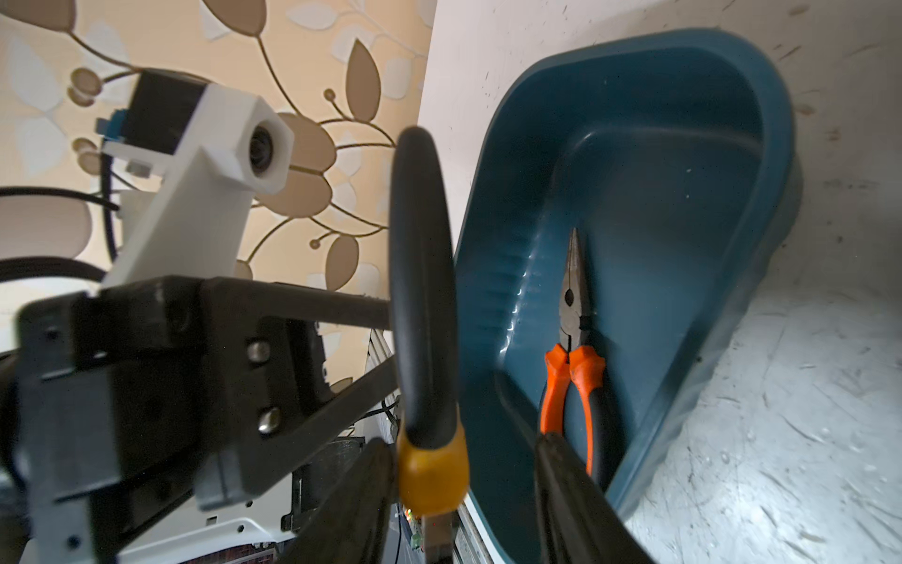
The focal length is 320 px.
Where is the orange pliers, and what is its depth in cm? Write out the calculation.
Position in the image: (574, 363)
Opposite edges: (545, 358), (601, 357)
Span in pixels = √((601 − 545)² + (358 − 357)²) = 56 px
Real span ≈ 3.6 cm
Distance from the camera = focal length × real span ÷ span in pixels = 320 × 3.6 ÷ 56 = 20.6 cm
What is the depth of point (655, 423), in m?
0.11
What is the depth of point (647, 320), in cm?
17.1
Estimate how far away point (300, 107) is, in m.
0.49
